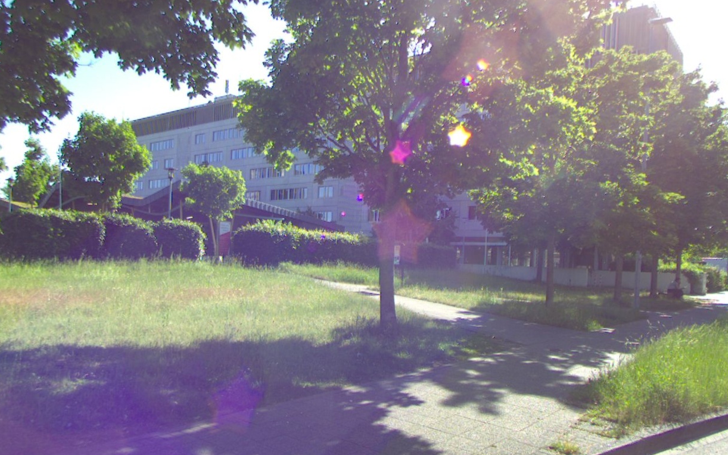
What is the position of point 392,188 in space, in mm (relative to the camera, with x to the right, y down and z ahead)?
(485, -669, 10991)

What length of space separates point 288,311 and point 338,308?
141cm

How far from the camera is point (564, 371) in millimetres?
8291

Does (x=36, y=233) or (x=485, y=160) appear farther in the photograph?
(x=36, y=233)

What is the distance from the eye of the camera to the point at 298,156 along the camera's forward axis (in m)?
11.9

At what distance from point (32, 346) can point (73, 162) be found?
19621 mm

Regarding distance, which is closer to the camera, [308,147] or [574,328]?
[308,147]

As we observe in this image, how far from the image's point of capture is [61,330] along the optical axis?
853cm

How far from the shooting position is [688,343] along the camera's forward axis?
885 cm

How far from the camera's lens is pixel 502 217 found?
16.8m

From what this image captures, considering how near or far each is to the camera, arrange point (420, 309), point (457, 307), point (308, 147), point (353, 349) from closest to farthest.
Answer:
1. point (353, 349)
2. point (308, 147)
3. point (420, 309)
4. point (457, 307)

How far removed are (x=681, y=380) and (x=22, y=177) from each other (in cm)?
3035

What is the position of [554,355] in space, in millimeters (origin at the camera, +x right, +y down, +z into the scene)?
(2922, 1941, 9611)

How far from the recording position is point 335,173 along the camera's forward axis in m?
10.6

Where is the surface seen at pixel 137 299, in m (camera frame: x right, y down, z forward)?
(-5.09, 1.55, 12.70)

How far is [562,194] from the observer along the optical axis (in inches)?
687

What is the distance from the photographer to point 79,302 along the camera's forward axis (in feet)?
37.9

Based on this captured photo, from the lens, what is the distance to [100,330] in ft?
28.9

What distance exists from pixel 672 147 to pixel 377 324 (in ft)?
53.7

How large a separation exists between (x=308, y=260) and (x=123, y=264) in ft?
42.0

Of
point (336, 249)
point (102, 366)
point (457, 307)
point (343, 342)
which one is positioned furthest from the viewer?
point (336, 249)

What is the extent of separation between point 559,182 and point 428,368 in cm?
982

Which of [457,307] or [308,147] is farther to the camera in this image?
[457,307]
